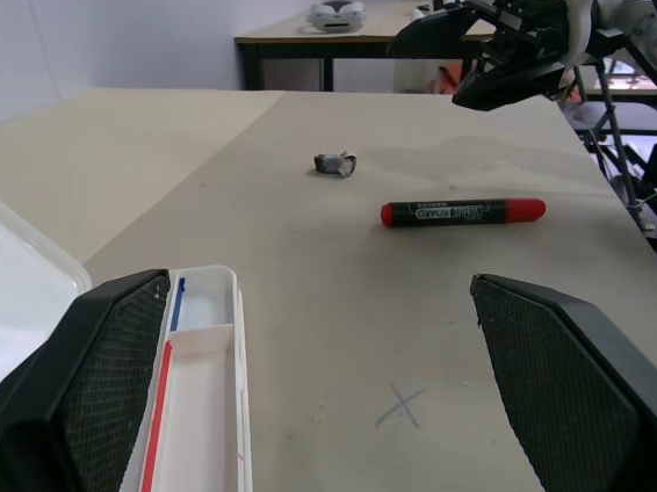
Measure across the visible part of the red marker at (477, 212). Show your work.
Real size ≈ 12.7 cm
Edges: (381, 215), (544, 210)
Size in pixels = √((544 - 381)² + (215 - 210)²) = 163 px
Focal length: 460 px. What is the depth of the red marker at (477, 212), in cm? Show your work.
Distance from the camera = focal length · real size / size in pixels = 460 · 12.7 / 163 = 35.8 cm
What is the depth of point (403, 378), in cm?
23.0
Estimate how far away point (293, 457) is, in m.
0.20
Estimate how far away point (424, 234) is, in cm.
35.4
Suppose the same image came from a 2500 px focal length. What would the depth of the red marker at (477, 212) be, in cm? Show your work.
Distance from the camera = focal length · real size / size in pixels = 2500 · 12.7 / 163 = 194.8 cm
